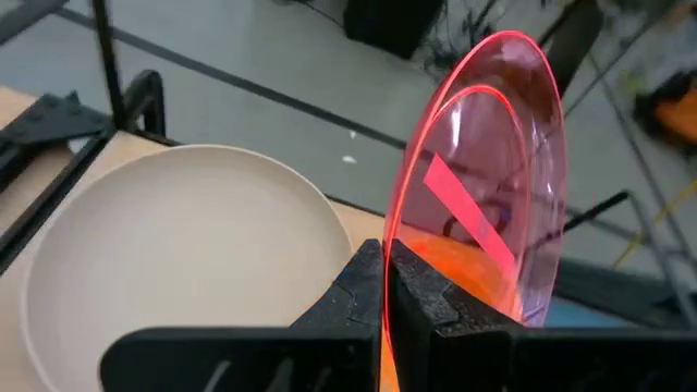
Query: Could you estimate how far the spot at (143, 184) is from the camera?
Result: around 26.6 centimeters
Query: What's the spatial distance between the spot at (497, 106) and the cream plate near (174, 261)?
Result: around 22.7 centimeters
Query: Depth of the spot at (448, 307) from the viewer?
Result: around 6.6 centimeters
